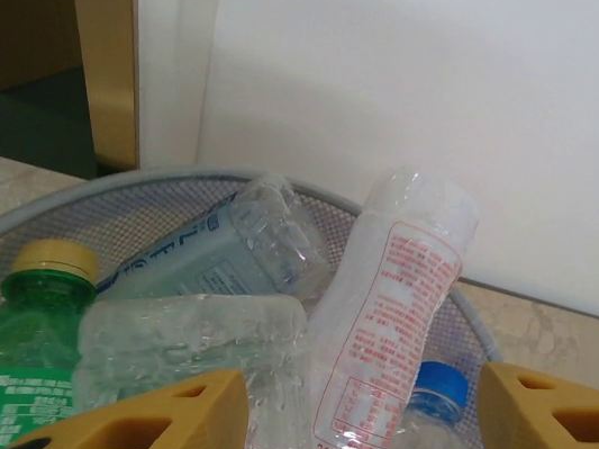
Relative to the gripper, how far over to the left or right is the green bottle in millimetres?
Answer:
left: 116
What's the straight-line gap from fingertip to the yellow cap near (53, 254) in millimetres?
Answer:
142
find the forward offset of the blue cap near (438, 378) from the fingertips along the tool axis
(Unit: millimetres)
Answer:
96
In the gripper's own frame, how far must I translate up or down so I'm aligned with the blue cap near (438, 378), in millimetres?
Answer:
down: 96
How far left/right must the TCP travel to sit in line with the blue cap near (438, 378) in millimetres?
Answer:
right: 41
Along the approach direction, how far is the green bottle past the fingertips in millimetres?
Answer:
65
